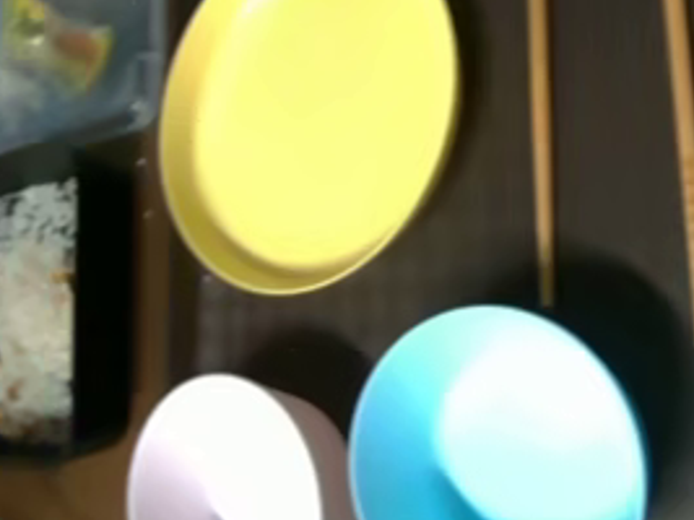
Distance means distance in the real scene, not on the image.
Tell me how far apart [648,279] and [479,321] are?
2.70 inches

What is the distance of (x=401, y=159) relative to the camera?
0.391 metres

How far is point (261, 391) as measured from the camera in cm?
37.1

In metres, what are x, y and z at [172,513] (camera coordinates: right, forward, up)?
(-0.085, 0.419, -0.125)

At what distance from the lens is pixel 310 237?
0.419 metres

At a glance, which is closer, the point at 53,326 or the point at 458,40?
the point at 458,40

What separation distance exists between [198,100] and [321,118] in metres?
0.084

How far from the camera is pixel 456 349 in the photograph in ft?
1.088

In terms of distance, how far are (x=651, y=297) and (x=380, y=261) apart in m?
0.128

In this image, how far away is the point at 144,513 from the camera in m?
0.413

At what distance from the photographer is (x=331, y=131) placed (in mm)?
419

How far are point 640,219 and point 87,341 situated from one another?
0.304 meters

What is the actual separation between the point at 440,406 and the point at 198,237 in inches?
6.54

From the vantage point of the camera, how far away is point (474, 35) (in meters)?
0.377

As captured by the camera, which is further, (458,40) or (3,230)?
(3,230)

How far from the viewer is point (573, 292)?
0.336 metres

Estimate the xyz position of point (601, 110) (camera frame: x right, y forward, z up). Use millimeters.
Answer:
(104, 337, 61)

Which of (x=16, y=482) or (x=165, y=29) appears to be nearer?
(x=165, y=29)

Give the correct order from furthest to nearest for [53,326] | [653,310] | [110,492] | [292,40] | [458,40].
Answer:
1. [53,326]
2. [110,492]
3. [292,40]
4. [458,40]
5. [653,310]

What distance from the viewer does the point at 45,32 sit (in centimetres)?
46.3

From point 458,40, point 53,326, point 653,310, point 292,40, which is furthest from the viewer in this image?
point 53,326

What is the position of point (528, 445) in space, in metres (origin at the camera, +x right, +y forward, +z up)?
(0.074, 0.336, -0.075)

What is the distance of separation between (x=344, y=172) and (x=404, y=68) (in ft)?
0.187
